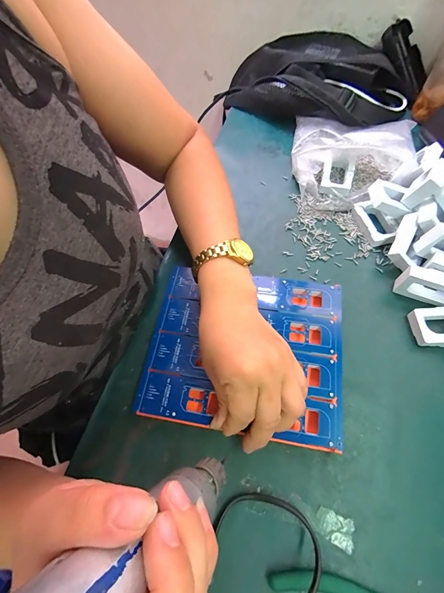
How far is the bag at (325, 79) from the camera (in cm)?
47.4
